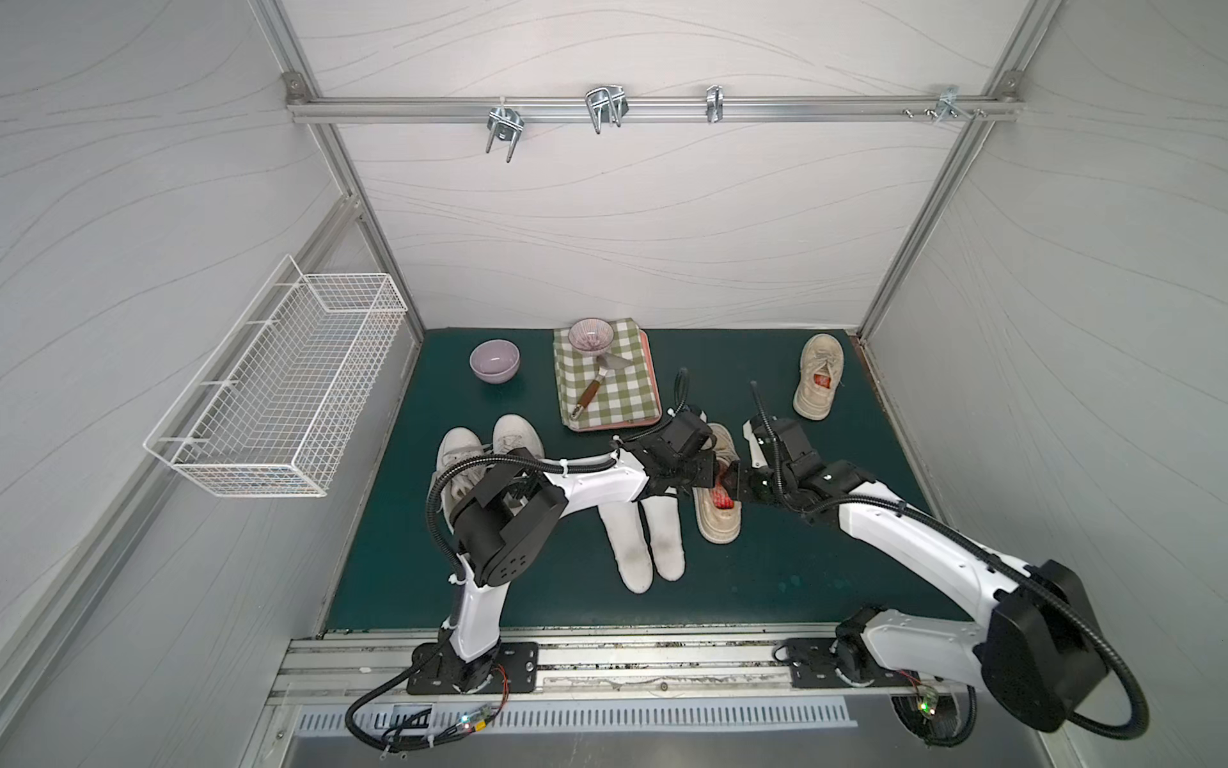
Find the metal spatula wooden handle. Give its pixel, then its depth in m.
(606, 361), 1.183 m
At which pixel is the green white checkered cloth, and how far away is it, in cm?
(625, 395), 110.5 cm
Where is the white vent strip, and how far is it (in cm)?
(536, 717), 71.4 cm
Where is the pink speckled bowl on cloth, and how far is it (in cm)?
(588, 335), 119.2 cm
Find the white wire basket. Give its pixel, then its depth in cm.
(274, 411), 69.4 cm
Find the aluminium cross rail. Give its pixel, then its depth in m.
(299, 110), 0.785 m
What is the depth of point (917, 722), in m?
0.740
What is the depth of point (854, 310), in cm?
120.7
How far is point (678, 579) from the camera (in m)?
0.835
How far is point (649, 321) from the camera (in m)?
1.241
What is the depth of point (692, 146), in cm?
89.4
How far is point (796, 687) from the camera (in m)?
0.744
